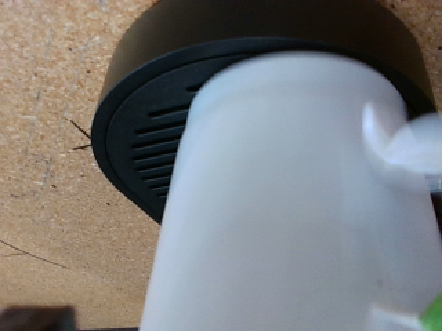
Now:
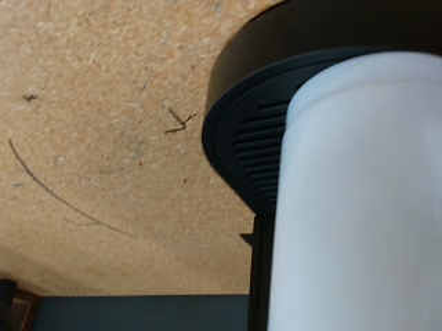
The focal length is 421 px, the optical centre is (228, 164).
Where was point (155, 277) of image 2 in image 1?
[99, 311]
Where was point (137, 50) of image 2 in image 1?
[21, 52]
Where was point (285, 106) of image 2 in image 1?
[183, 113]
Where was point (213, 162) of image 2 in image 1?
[114, 181]
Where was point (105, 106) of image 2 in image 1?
[0, 120]
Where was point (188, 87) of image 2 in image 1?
[88, 95]
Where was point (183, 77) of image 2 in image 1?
[80, 84]
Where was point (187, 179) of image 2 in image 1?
[110, 203]
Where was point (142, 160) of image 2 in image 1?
[56, 182]
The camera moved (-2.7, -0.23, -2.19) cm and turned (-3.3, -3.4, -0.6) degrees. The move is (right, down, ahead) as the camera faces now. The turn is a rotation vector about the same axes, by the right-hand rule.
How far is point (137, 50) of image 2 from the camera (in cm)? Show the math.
In image 1: (21, 52)
Lens distortion: small
Corrected for the turn = (21, 52) rotated by (3.3, 3.4, 0.6) degrees = (49, 27)
Shift in x = 49 - 137 = -88 px
Pixels from centre = 49 - 228 = -179 px
Depth = (focal length * move right - pixels from centre * move ahead) / shift = (421 * (-2.7) - (-179) * (-2.19)) / (-88) = (-1136.7 - 392.01) / (-88) = -1528.71 / (-88) = 17.4 cm
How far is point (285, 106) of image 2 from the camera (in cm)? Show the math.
In image 1: (183, 113)
Lens distortion: small
Corrected for the turn = (183, 113) rotated by (3.3, 3.4, 0.6) degrees = (209, 88)
Shift in x = 209 - 285 = -76 px
Pixels from centre = 209 - 228 = -19 px
Depth = (focal length * move right - pixels from centre * move ahead) / shift = (421 * (-2.7) - (-19) * (-2.19)) / (-76) = (-1136.7 - 41.61) / (-76) = -1178.31 / (-76) = 15.5 cm
